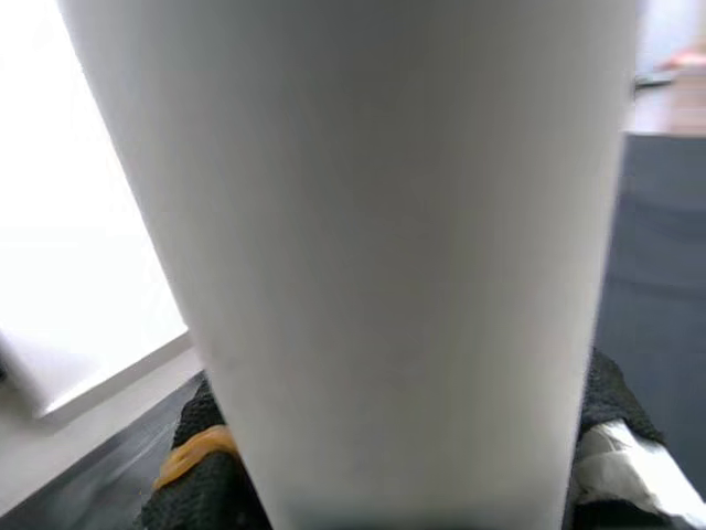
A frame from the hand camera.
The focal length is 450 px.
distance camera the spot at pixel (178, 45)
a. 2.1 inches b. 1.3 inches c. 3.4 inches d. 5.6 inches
b
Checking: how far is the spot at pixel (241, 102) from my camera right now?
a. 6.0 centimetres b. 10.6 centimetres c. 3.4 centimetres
c
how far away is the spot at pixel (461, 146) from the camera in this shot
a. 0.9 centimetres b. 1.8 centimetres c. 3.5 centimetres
c
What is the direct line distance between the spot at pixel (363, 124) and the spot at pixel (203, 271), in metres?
0.021 metres
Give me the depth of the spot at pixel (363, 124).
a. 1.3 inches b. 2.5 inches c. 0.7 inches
a
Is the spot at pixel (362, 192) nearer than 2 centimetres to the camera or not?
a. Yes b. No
b
